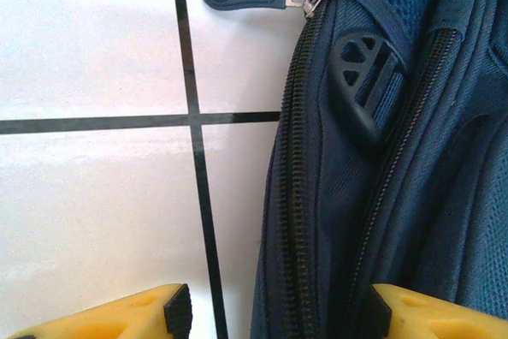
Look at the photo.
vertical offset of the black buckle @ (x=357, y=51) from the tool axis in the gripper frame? Up 6.0 centimeters
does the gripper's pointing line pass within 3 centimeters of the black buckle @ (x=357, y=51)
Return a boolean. False
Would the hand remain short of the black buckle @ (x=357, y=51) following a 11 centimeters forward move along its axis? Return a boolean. False
